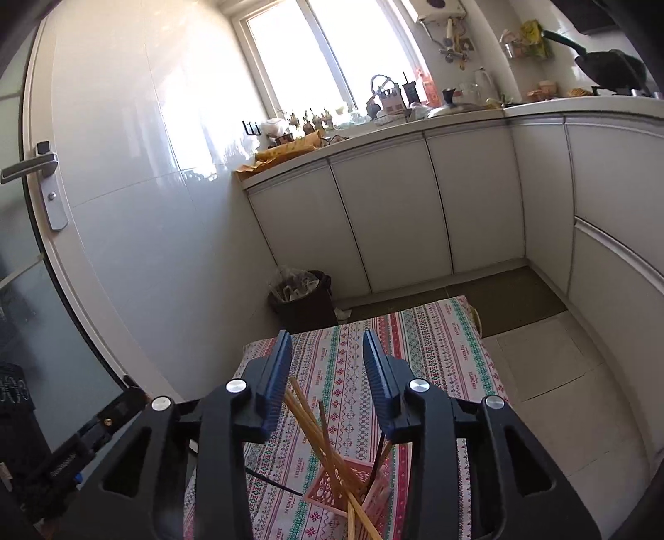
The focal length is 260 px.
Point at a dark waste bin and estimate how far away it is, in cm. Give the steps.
Location: (312, 312)
Opposite edges: (271, 307), (330, 296)
Span in the image = sqrt((330 - 271)^2 + (307 - 296)^2) = 60 px
True span ≈ 25.0 cm
Depth = focal length * true span / span in the image = 260 * 25.0 / 60 = 108.3 cm
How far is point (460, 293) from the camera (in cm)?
107.6
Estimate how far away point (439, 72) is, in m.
1.059
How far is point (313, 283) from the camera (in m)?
1.110
